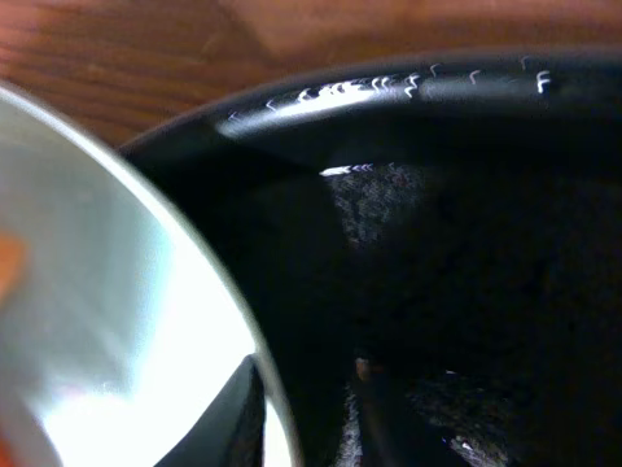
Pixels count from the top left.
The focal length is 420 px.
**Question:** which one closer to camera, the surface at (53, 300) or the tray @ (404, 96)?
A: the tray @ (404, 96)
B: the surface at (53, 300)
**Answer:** A

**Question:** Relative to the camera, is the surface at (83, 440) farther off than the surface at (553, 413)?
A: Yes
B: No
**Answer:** A

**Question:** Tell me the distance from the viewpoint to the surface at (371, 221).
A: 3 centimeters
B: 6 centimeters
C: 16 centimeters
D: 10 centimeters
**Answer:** D

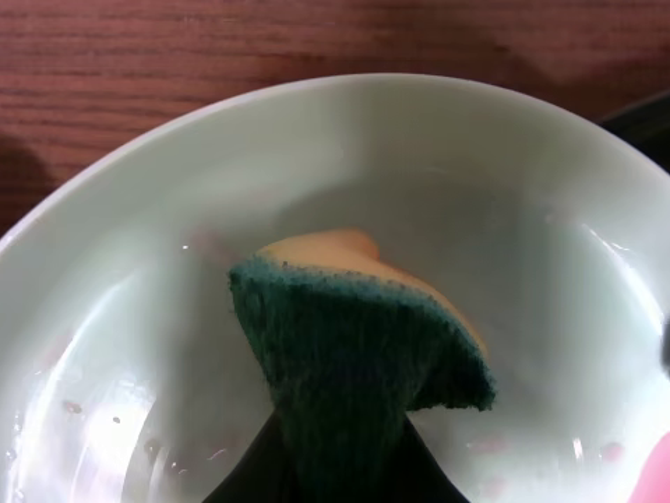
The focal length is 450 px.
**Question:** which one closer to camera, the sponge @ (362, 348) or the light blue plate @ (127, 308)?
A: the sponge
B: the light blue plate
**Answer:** A

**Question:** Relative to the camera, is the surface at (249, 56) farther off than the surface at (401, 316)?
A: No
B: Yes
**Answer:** B

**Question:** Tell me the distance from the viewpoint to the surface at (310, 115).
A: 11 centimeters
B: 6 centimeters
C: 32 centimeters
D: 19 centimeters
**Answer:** A

